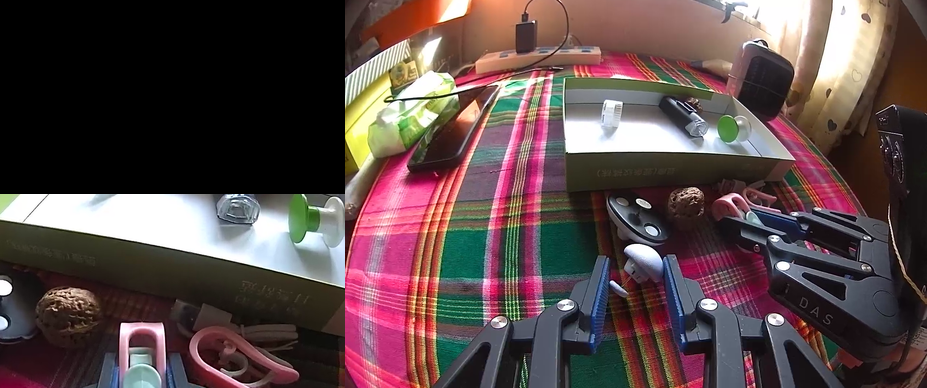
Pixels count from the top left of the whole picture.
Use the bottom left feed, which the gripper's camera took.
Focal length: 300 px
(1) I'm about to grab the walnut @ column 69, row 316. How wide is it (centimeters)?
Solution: approx. 3.0 cm
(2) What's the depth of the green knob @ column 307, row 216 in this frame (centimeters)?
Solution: approx. 15.4 cm
